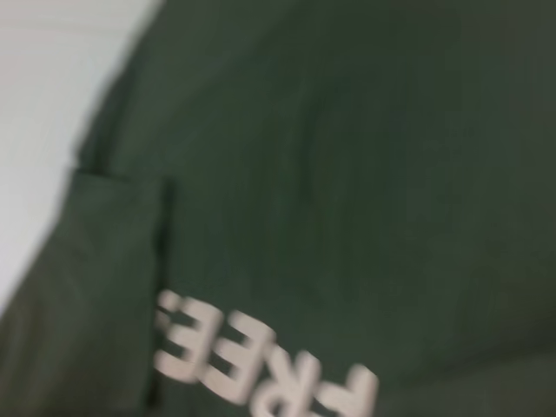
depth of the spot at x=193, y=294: 379 millimeters.
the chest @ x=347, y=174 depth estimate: 369 millimeters.
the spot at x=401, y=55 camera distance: 394 millimeters.
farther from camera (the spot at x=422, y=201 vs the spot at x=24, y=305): The spot at x=24, y=305.
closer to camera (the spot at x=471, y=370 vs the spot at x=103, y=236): The spot at x=471, y=370.
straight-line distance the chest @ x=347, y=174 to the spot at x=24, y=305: 284 millimeters.
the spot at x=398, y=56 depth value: 394 millimeters.
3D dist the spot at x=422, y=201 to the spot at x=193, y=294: 172 millimeters.
